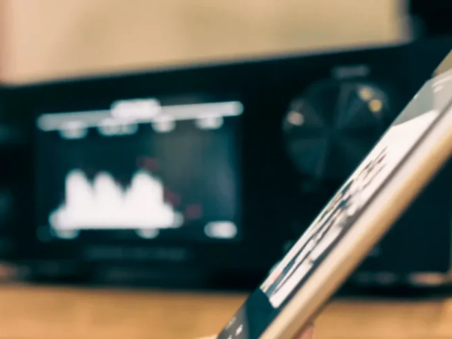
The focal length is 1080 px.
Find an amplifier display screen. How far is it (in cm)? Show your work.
Position in the image: (140, 172)
Edges: (35, 178), (239, 163)
Apparent size = sqrt((239 - 35)^2 + (178 - 163)^2) = 205 px
Actual size ≈ 10.3 cm
Depth = focal length * actual size / apparent size = 1080 * 10.3 / 205 = 54.3 cm
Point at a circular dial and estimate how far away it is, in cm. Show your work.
Position in the image: (335, 127)
Edges: (294, 162), (380, 88)
Apparent size = sqrt((380 - 294)^2 + (162 - 88)^2) = 113 px
Actual size ≈ 5.2 cm
Depth = focal length * actual size / apparent size = 1080 * 5.2 / 113 = 49.7 cm
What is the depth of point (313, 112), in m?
0.49
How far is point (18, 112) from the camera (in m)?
0.58
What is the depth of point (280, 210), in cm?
51.3
